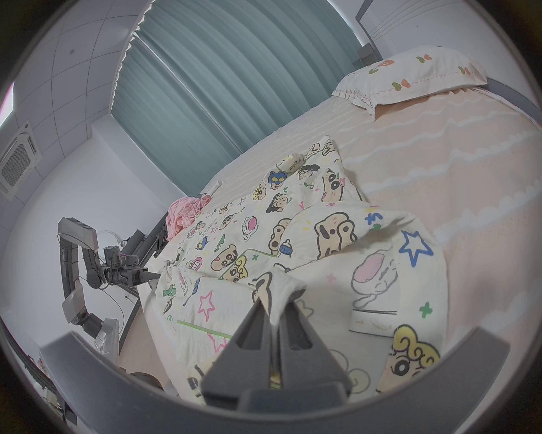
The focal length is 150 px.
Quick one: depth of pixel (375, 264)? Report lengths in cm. 9 cm
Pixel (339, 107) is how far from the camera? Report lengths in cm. 46 cm
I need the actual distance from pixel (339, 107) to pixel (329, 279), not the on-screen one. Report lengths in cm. 64 cm
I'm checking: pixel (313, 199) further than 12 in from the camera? no
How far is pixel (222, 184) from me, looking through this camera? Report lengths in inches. 32 in
